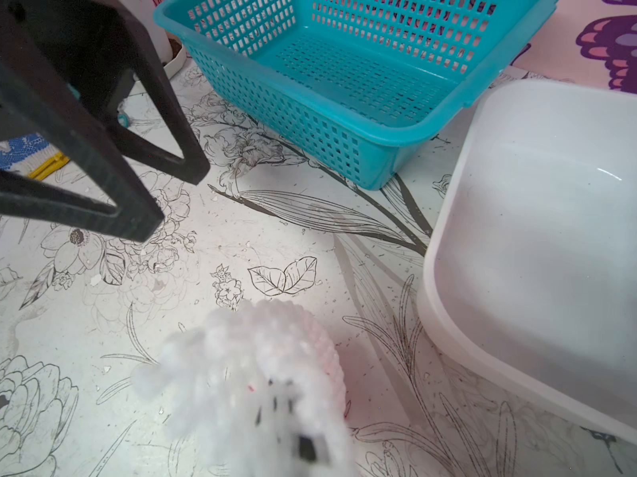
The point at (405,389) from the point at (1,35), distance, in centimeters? ~25.7 cm
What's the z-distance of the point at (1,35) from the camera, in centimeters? ~6.0 cm
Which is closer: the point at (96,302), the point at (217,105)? the point at (96,302)
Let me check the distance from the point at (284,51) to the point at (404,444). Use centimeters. ~48.1 cm
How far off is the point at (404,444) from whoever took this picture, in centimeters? ~19.3 cm
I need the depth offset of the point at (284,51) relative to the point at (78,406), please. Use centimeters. ~21.9 cm
